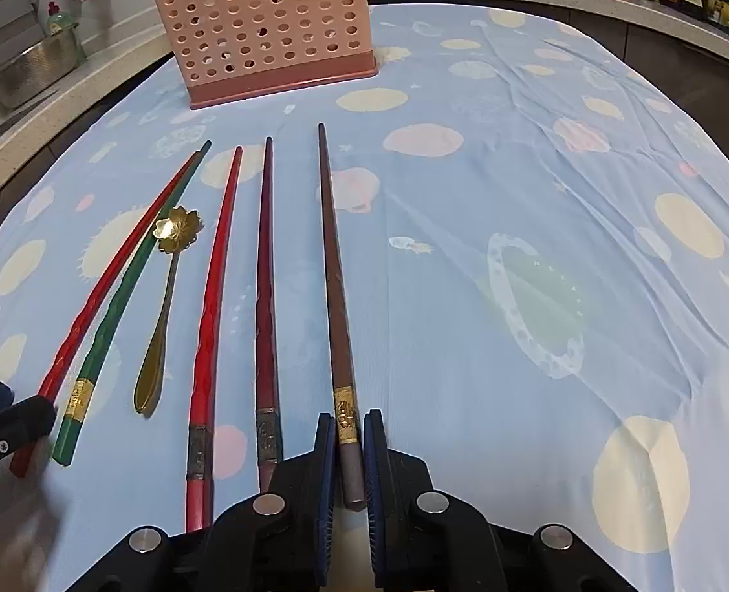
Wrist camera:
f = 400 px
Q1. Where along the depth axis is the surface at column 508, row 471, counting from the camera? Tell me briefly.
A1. It's 10.7 centimetres away.

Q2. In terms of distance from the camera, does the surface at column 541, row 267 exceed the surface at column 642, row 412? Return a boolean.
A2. true

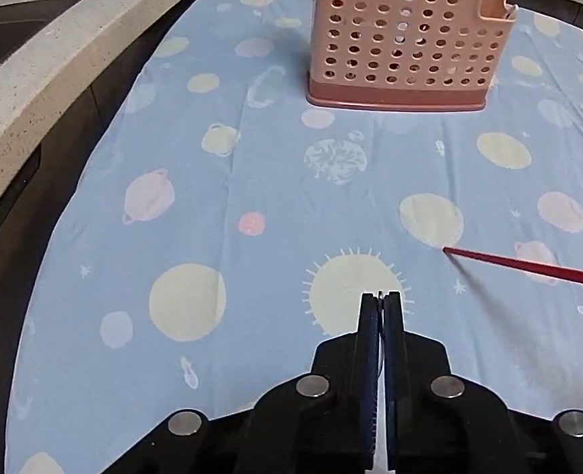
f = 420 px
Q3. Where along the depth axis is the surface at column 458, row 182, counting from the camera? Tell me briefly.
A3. It's 31.2 centimetres away.

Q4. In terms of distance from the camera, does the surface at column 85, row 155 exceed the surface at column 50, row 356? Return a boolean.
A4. true

